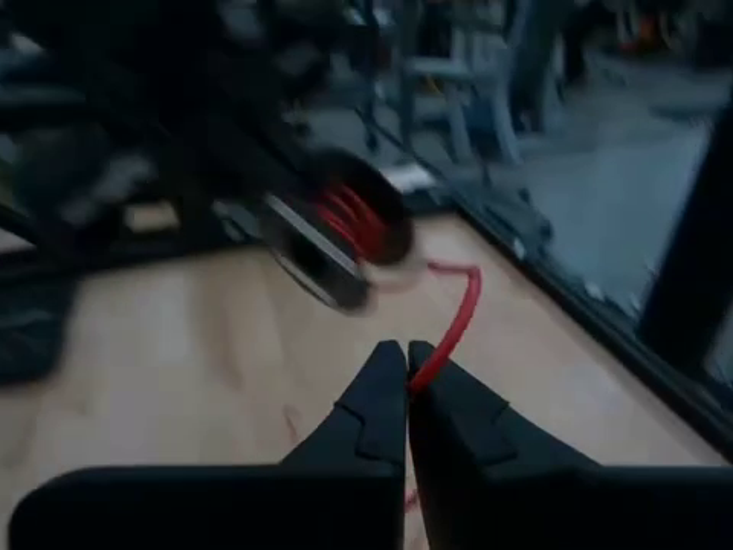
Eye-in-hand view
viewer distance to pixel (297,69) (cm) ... 26
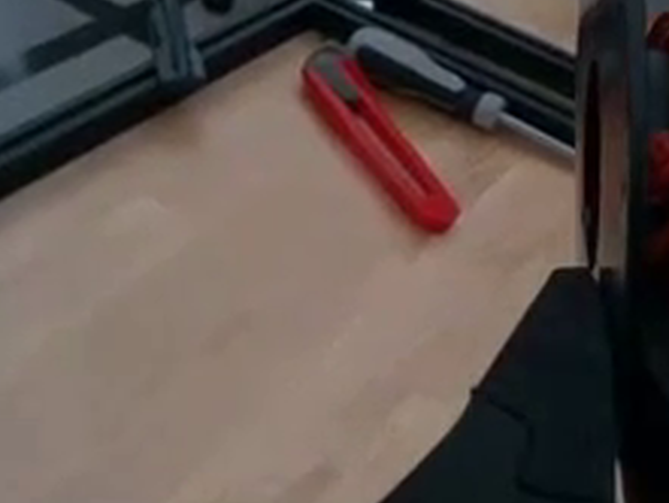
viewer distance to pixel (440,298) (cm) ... 47
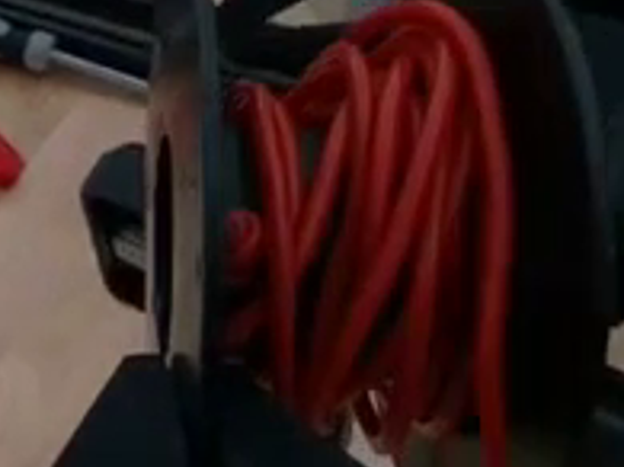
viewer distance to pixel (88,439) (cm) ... 8
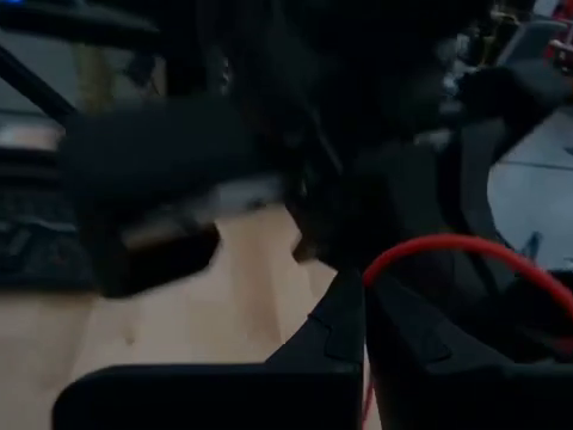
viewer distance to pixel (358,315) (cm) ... 7
